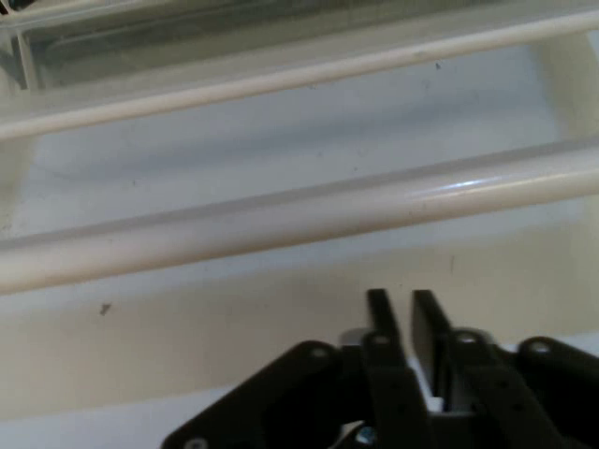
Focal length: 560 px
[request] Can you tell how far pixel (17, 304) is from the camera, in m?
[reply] Somewhere near 0.33 m.
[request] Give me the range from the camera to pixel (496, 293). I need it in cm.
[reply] 28 cm, roughly.
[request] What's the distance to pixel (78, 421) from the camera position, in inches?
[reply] Its depth is about 11 in.
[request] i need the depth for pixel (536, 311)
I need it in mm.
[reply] Estimated at 269 mm.
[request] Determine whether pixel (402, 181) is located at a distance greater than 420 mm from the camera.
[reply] no
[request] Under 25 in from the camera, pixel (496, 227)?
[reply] yes
